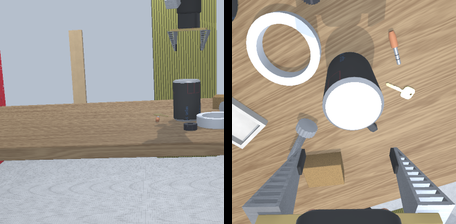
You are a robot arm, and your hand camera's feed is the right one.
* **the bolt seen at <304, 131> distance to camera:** 0.32 m.
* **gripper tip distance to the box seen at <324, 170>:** 0.26 m.
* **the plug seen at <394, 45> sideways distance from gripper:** Right by 0.07 m.
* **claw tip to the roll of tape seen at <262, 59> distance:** 0.21 m.
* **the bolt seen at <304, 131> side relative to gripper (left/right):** Left.
